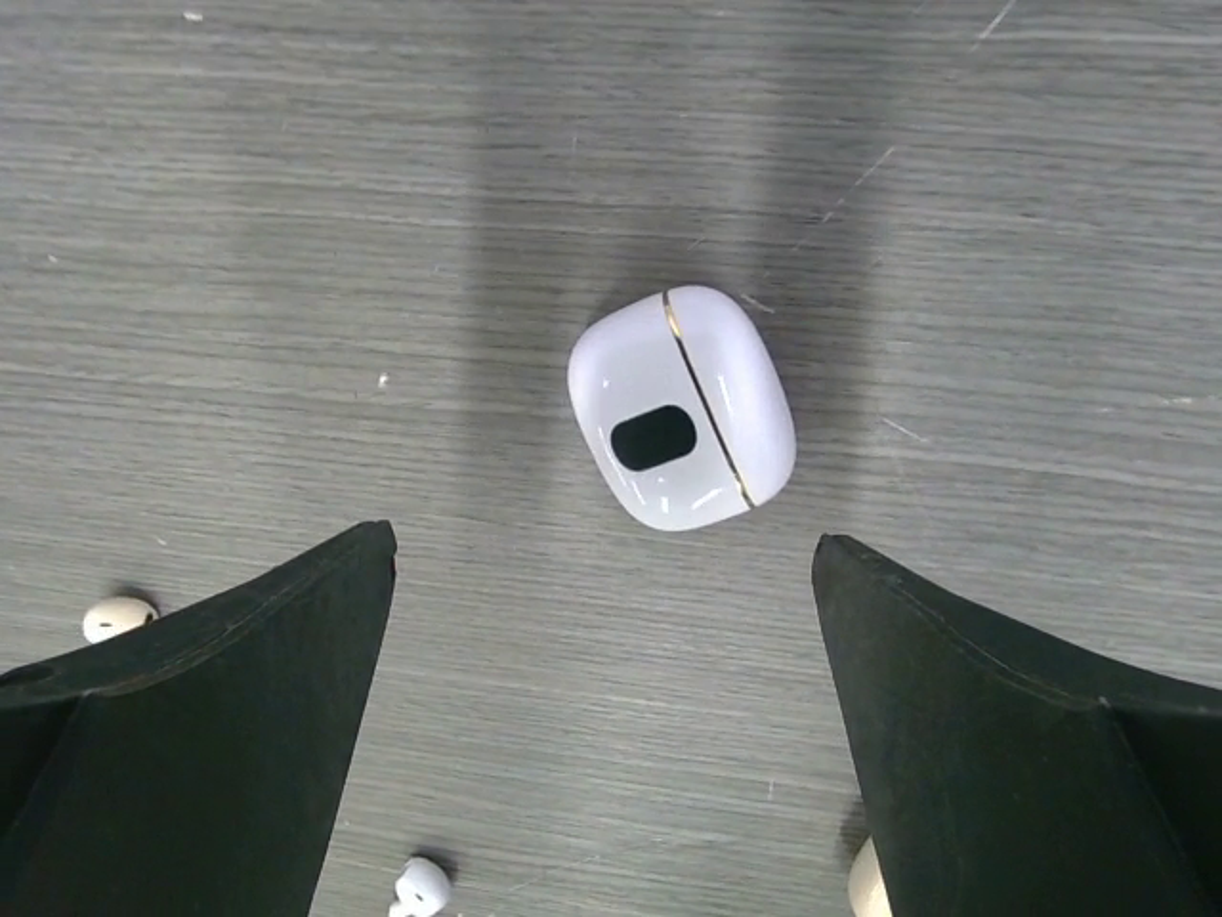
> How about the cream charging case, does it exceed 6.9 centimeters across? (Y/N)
N
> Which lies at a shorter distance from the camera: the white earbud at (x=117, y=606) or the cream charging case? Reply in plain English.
Looking at the white earbud at (x=117, y=606) and the cream charging case, what sits nearer the lens is the cream charging case.
